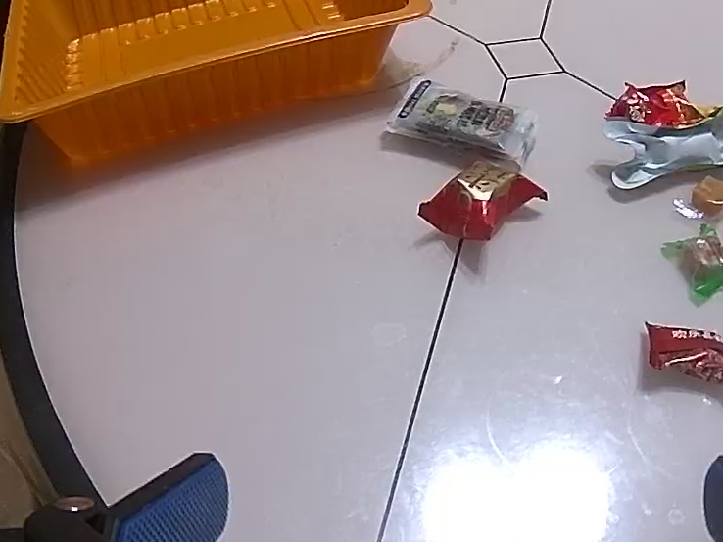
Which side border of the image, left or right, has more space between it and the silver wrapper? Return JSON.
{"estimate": "left"}
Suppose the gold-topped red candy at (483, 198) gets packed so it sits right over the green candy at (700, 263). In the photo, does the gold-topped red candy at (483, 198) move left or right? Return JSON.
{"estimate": "right"}
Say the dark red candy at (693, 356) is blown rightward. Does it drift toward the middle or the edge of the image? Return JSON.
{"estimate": "the edge"}
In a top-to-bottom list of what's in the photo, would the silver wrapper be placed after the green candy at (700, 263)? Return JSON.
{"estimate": "no"}
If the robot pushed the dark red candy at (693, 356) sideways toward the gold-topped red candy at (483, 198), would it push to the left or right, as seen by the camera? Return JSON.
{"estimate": "left"}
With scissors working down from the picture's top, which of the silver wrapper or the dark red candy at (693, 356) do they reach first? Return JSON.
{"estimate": "the silver wrapper"}
